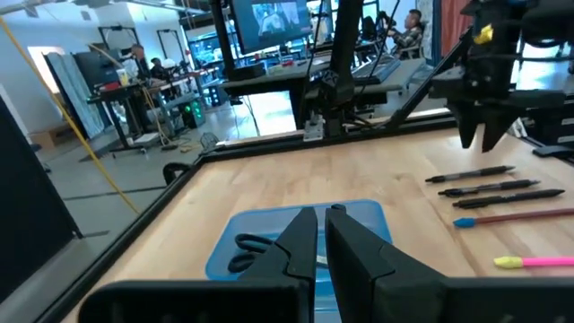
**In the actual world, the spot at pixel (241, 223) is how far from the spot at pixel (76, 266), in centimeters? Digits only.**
201.7

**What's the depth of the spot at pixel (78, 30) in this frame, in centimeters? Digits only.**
419.5

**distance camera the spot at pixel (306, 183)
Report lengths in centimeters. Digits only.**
58.3

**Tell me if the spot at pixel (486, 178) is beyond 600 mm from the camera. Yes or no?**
No

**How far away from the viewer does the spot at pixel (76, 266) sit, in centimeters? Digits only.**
186.4

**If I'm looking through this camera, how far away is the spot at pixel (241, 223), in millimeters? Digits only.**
441

